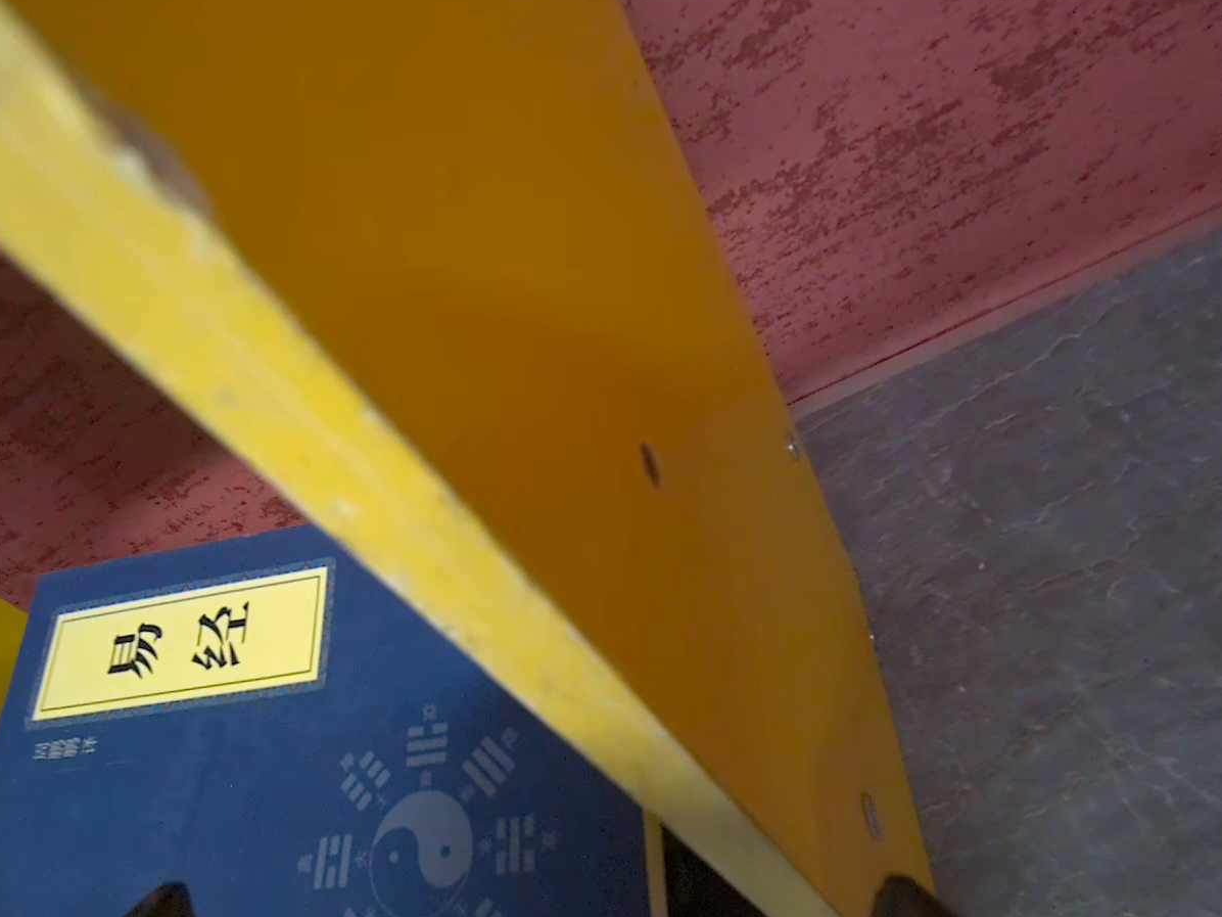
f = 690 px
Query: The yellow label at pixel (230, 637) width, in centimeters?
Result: 3.1 cm.
